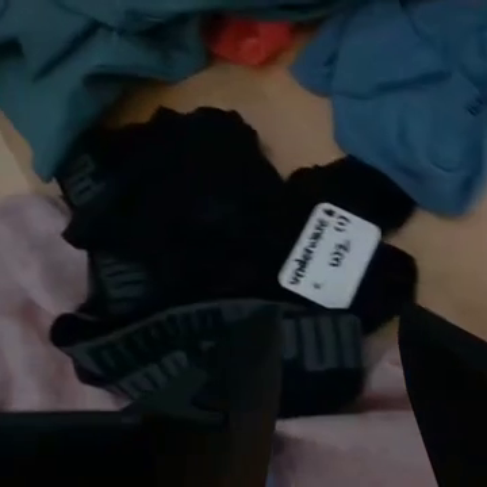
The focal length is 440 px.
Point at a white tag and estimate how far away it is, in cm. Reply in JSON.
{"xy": [326, 264], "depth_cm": 21.6}
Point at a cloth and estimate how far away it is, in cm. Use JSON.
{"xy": [432, 68], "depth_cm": 24.5}
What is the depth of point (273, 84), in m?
0.288
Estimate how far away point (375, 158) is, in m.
0.253
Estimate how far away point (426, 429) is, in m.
0.087
